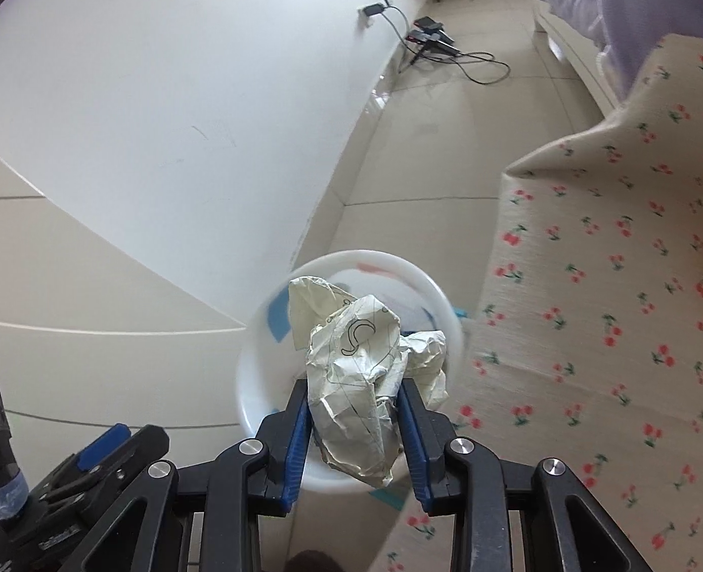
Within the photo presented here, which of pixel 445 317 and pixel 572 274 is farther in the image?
pixel 445 317

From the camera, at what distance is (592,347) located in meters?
0.13

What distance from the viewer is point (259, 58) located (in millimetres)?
493

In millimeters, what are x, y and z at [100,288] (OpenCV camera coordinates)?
(-244, -3, 231)

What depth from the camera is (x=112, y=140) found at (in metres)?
0.30

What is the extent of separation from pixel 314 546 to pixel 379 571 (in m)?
0.41

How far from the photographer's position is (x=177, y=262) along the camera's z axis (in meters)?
0.42

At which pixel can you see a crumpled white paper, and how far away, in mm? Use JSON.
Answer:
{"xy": [358, 368], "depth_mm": 102}

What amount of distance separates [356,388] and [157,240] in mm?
414

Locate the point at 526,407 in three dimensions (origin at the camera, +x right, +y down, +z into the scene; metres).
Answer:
(0.093, 0.062, 0.137)

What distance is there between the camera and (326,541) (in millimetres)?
404

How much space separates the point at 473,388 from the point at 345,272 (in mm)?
153

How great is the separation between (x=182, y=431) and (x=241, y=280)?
288mm

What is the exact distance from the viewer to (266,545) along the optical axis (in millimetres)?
382

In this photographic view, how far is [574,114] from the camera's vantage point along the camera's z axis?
0.59m

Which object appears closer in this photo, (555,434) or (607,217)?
(555,434)

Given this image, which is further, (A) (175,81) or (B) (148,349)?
(A) (175,81)

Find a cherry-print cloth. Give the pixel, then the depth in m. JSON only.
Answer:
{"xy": [606, 308], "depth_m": 0.137}

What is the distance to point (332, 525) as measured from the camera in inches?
16.36
